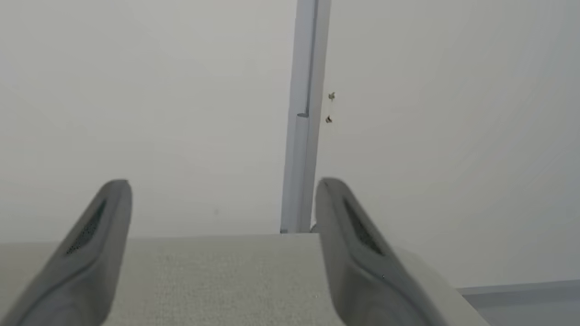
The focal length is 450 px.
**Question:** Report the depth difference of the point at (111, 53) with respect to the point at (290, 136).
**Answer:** I'd say -0.127 m.

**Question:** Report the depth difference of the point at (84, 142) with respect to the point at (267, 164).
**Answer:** I'd say -0.099 m.

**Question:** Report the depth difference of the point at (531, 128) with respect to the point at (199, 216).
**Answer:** I'd say 0.170 m.

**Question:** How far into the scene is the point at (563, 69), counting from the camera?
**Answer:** The camera is 0.821 m from the point at (563, 69).

